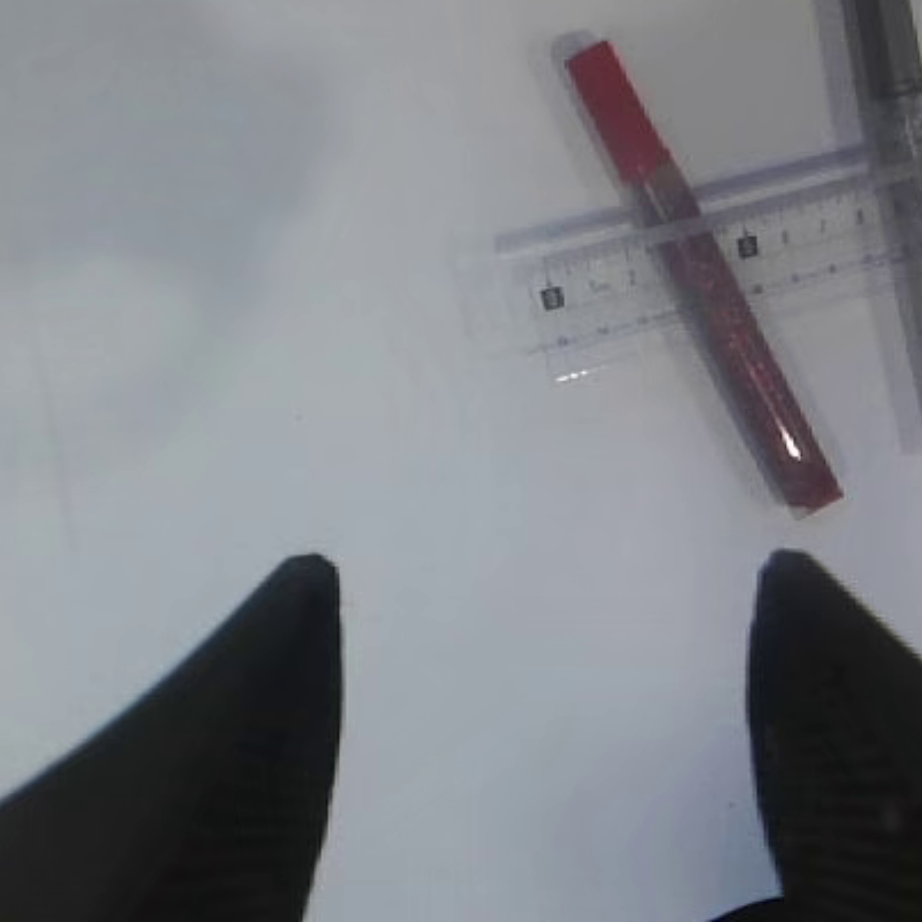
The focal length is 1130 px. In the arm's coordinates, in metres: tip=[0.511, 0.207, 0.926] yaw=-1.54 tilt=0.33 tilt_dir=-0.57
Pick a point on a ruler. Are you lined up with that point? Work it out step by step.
Ruler: at (806, 228)
Going straight down, the gripper lands at: (419, 400)
Gap right in the picture ~ 0.097 m
Gap up in the picture ~ 0.042 m
Picture right, in the arm's axes = (cos(yaw), sin(yaw)) = (cos(-1.54), sin(-1.54)) = (0.031, -1.000)
Picture up, in the arm's axes = (-sin(yaw), cos(yaw)) = (1.000, 0.031)
Move = gap right * picture right + gap up * picture up = 0.097 * (0.031, -1.000) + 0.042 * (1.000, 0.031) = (0.045, -0.096) m
New position = tip + move = (0.511, 0.207) + (0.045, -0.096) = (0.556, 0.111) m
Length of the move = sqrt(0.045**2 + (-0.096)**2) = 0.106 m
Lined up (within 0.02 m)? 0.106 >= 0.02, so no
